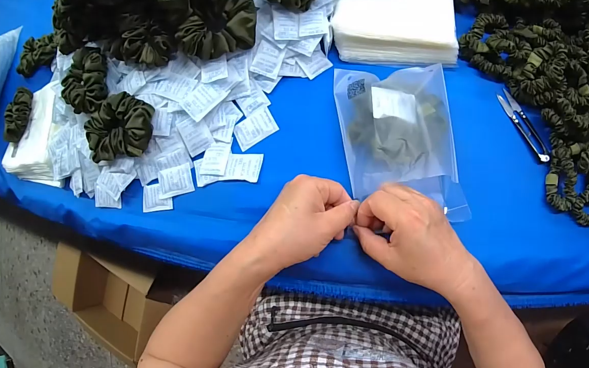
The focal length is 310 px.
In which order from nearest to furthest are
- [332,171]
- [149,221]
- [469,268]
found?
[469,268], [332,171], [149,221]

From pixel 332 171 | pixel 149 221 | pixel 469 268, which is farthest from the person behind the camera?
pixel 149 221

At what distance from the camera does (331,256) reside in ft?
1.019

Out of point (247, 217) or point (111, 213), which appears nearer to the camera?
point (247, 217)

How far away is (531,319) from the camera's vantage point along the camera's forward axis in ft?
1.753

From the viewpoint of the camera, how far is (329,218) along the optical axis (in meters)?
0.263

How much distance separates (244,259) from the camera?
0.830 ft

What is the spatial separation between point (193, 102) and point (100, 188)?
0.613 ft

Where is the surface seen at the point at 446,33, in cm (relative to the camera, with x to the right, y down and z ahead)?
(16.8, -17.8, 30.1)

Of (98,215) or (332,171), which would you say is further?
(98,215)

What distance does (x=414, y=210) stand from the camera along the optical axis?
0.240 meters

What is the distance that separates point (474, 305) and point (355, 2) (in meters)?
0.357

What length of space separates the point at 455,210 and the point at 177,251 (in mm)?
329

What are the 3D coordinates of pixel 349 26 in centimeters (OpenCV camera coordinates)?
(5.6, -18.0, 32.1)

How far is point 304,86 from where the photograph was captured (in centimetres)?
35.1

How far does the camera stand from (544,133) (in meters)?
0.286

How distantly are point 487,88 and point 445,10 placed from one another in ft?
0.370

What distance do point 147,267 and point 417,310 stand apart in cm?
89.3

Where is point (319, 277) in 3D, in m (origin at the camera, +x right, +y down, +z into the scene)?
(0.025, 0.101, 0.327)

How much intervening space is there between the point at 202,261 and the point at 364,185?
21.9cm

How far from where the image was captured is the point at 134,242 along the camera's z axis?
1.263ft

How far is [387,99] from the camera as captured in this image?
11.31 inches
